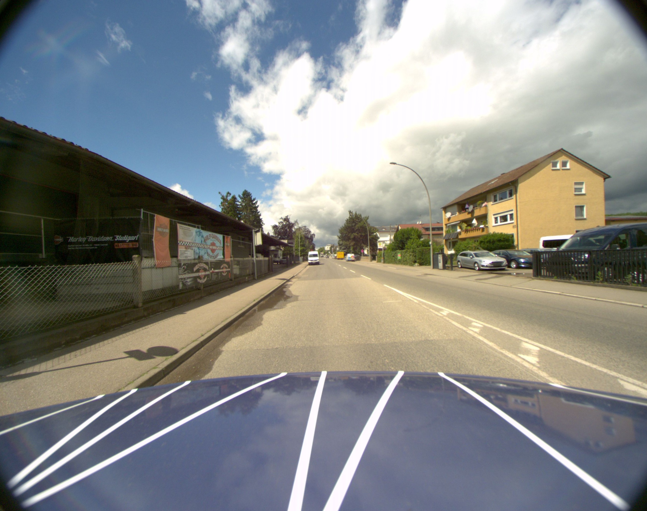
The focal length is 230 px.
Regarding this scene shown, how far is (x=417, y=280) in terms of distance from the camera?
14.0m

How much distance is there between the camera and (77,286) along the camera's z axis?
6.82 metres

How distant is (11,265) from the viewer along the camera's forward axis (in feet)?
19.4

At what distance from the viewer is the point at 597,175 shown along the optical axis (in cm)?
2531

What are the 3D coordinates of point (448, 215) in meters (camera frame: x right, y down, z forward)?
(20.38, -7.06, 37.40)

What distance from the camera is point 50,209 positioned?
8.43 meters

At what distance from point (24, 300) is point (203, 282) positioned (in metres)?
5.44

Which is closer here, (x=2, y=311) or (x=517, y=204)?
(x=2, y=311)

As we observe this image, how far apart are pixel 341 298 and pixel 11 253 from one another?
36.0 feet

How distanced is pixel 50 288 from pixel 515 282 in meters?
18.4

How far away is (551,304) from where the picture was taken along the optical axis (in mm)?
7027

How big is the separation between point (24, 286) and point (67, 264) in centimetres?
245

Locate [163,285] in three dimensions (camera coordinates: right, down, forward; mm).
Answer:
(-5648, 960, 7951)

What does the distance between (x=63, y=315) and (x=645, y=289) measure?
56.8 ft

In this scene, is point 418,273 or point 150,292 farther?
point 418,273

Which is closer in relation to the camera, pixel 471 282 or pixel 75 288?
pixel 75 288

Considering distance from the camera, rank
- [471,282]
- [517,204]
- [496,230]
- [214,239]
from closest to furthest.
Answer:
1. [214,239]
2. [471,282]
3. [517,204]
4. [496,230]

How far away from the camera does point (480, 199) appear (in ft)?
108

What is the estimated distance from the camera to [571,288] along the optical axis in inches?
357

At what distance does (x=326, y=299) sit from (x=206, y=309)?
13.5ft

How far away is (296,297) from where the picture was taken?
965 cm

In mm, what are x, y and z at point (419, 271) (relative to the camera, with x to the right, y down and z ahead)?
(8491, 1189, 20278)

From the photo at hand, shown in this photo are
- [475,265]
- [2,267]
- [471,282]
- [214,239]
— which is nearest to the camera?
[2,267]
